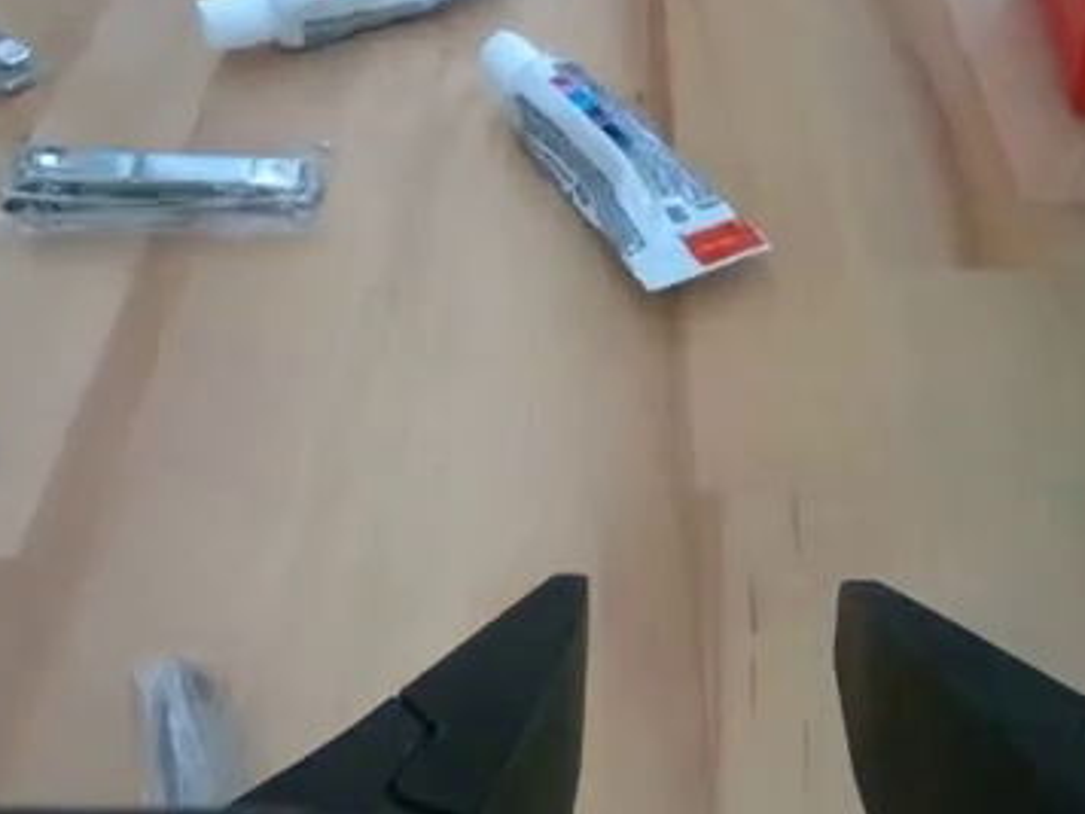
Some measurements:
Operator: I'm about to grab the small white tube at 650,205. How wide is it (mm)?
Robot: About 26 mm.
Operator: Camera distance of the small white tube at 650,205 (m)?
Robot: About 0.240 m.
